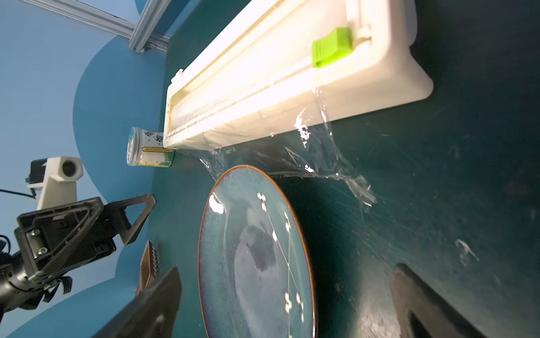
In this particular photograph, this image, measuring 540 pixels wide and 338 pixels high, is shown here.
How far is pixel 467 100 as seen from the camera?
0.129 m

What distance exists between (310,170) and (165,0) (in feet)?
1.673

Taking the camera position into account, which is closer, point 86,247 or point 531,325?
point 531,325

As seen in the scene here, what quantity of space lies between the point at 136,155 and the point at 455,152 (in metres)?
0.571

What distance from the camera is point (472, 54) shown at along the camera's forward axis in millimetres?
128

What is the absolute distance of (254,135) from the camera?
10.69 inches

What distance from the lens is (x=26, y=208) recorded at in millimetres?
602

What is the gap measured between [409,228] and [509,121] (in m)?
0.078

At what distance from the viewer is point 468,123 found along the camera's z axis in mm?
128

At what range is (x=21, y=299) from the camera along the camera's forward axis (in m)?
0.301

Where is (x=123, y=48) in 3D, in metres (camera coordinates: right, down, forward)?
(-0.449, -0.346, 0.702)

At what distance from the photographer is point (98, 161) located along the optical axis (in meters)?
0.675

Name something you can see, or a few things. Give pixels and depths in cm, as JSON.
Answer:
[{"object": "plate", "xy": [258, 272], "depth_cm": 25.9}, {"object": "green slider", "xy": [331, 46], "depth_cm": 10.6}]

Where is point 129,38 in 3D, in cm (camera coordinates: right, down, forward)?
(-43.4, -37.8, 70.7)

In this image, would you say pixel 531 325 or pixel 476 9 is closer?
pixel 531 325

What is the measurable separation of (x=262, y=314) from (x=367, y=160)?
0.609 feet

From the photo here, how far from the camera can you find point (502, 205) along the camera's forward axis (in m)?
0.116

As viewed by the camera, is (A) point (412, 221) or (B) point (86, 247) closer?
(A) point (412, 221)
